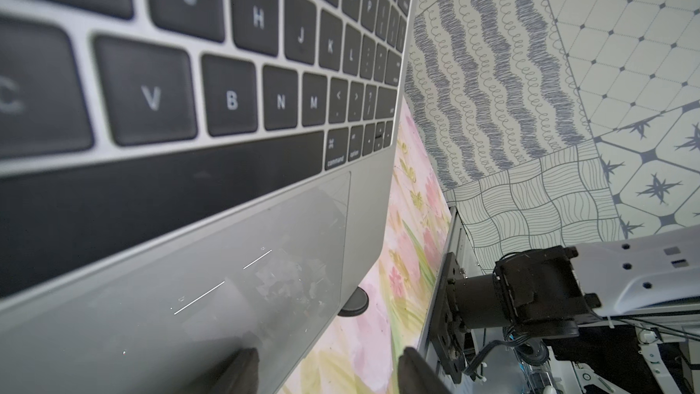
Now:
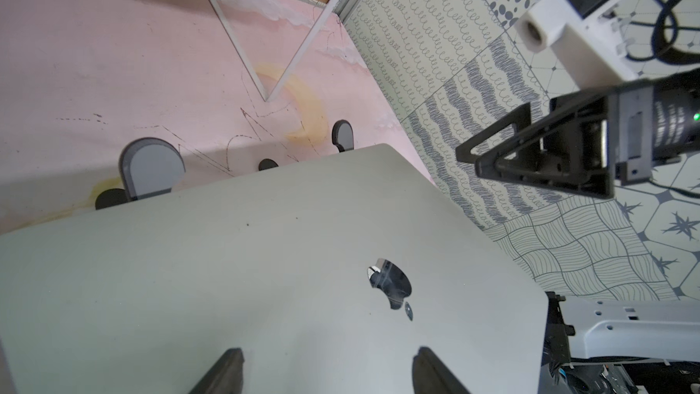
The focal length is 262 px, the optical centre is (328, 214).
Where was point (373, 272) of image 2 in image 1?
out of view
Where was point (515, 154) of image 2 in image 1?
moved
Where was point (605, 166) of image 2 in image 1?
moved
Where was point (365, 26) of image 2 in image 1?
out of view
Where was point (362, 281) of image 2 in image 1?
out of view
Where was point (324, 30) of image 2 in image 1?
out of view
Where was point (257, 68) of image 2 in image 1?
out of view
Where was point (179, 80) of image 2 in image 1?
out of view
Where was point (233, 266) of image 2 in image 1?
out of view
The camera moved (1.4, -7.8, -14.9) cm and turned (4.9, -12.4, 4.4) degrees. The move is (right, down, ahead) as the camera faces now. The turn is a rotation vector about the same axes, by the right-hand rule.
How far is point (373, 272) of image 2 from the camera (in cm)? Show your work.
Same point in image 1: out of view, so can't triangulate
Depth by eye ≈ 17.0 cm
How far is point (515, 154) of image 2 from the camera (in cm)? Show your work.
Same point in image 1: it moved, so can't triangulate
Depth by eye ≈ 20.9 cm
